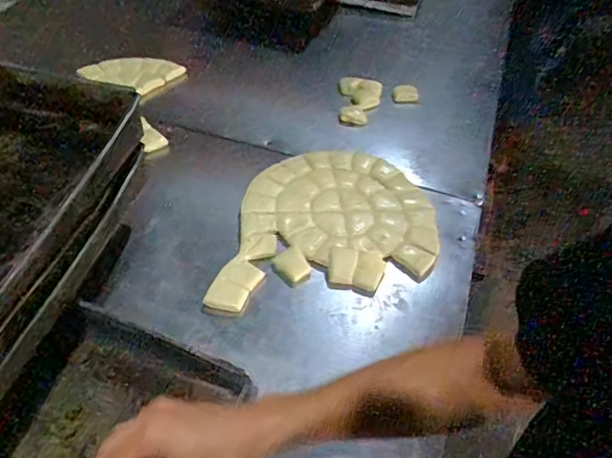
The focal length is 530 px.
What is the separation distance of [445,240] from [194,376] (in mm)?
423

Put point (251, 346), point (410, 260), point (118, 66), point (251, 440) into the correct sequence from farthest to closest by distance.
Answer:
point (118, 66) > point (410, 260) > point (251, 346) > point (251, 440)

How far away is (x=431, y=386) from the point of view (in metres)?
0.46

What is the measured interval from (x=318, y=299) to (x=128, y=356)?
26.0 cm

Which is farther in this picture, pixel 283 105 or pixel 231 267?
pixel 283 105

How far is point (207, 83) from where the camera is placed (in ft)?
3.84

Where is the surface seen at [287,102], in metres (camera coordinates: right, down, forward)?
(-0.037, -0.261, 1.086)

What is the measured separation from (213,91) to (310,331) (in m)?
0.69

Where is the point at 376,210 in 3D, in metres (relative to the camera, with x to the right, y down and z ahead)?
(0.114, -0.030, 0.849)

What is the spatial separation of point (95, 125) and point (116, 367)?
32.7 centimetres

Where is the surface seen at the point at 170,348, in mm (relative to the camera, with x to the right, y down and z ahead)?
(-165, 146, 641)

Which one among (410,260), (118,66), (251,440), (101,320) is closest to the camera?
(251,440)

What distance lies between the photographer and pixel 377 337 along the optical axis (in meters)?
0.71

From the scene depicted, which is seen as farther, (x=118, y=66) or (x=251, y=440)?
(x=118, y=66)

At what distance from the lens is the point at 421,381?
45.9 centimetres

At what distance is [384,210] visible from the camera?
853 mm

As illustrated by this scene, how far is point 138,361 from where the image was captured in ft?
2.07

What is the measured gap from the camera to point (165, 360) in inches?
25.13

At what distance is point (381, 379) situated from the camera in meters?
0.46

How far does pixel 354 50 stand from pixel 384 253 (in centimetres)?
47.6

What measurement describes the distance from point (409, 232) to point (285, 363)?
0.943 feet

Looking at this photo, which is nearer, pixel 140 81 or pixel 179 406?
pixel 179 406

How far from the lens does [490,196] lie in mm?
901
